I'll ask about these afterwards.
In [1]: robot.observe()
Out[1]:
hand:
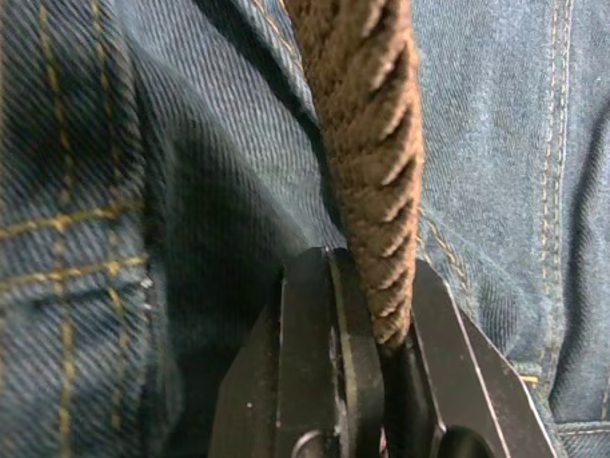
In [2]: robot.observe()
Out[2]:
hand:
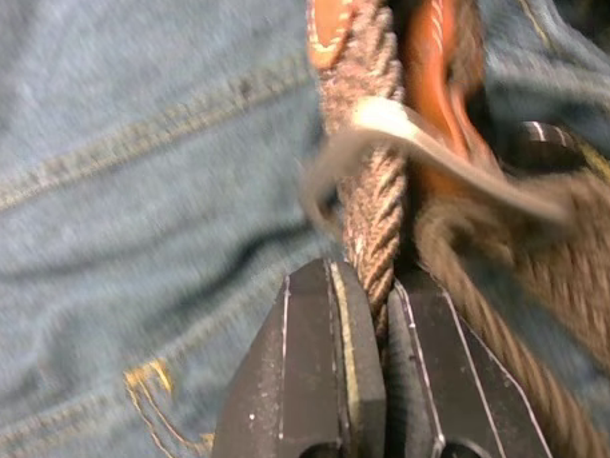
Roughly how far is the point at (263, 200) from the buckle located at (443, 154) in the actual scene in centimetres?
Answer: 9.0
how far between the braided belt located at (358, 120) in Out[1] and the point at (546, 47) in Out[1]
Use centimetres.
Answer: 14.3
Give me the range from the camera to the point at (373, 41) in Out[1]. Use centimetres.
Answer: 5.2
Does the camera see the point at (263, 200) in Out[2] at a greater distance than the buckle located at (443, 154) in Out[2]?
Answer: yep
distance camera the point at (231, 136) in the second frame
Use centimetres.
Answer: 17.4
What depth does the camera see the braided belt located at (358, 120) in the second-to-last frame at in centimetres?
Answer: 5.7
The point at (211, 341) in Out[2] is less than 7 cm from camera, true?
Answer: nope
